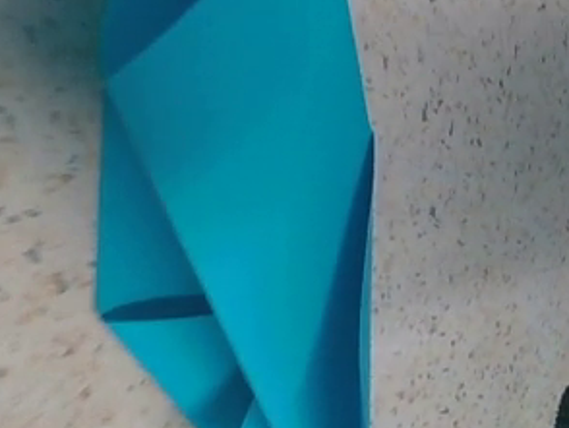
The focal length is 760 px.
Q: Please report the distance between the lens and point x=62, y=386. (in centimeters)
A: around 15.6 centimeters
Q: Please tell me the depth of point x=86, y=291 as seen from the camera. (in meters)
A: around 0.158 meters
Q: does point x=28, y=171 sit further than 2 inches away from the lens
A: yes
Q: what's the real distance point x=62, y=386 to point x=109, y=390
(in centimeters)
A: around 1.2 centimeters
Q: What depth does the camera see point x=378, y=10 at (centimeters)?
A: around 21.7 centimeters
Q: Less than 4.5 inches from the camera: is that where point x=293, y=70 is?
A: no
